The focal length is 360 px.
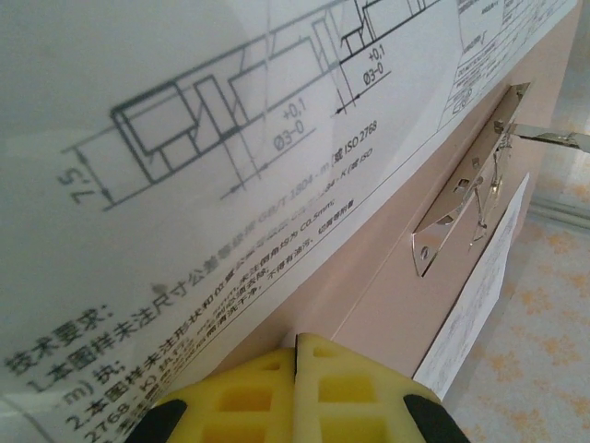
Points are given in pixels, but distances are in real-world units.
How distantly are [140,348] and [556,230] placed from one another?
889 mm

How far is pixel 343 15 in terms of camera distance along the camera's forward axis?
2.57 inches

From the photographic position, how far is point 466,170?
0.147 metres

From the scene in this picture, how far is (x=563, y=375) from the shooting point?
0.598 metres

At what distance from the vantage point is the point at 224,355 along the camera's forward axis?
0.076m

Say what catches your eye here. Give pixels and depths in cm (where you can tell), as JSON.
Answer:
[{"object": "white paper sheet", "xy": [212, 185]}, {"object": "shiny metal clip", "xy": [466, 198]}, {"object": "thin salmon-pink card folder", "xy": [387, 286], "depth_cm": 13.5}]

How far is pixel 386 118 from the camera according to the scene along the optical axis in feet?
0.291

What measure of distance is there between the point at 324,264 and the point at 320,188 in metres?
0.023

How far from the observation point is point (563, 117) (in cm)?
33.4

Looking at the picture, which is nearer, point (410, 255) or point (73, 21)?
point (73, 21)

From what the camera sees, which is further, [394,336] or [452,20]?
[394,336]

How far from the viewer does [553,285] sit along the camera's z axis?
0.681m

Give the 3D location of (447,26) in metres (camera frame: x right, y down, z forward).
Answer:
(0.041, -0.051, 0.094)

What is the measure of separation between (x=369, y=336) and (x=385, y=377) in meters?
0.073

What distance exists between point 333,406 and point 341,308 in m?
0.051

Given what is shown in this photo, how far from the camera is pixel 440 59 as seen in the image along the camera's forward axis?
0.098 meters

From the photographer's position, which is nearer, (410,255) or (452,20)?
(452,20)

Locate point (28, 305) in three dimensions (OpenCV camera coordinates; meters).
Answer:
(-0.033, 0.010, 0.045)
